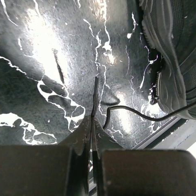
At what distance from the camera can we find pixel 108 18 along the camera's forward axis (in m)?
0.16

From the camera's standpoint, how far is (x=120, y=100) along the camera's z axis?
0.22 meters

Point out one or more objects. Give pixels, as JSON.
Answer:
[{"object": "thin black lace", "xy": [147, 117]}]

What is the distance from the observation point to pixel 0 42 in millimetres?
120

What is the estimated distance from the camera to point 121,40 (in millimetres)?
180

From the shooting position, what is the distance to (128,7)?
16.7 cm

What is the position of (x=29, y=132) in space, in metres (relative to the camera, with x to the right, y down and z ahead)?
(-0.073, 0.036, 0.166)

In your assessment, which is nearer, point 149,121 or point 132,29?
point 132,29

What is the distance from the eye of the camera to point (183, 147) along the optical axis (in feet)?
1.35

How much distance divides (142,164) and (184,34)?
0.545ft

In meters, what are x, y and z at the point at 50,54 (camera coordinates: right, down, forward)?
(-0.043, -0.040, 0.144)

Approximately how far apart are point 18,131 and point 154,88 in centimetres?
19.7

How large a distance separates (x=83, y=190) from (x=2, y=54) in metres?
0.12

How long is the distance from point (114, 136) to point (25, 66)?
6.48 inches

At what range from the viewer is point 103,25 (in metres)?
0.16

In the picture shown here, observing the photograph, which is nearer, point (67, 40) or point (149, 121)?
point (67, 40)

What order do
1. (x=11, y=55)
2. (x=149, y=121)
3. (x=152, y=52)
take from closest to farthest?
(x=11, y=55), (x=152, y=52), (x=149, y=121)

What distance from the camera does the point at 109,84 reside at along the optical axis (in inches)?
7.75
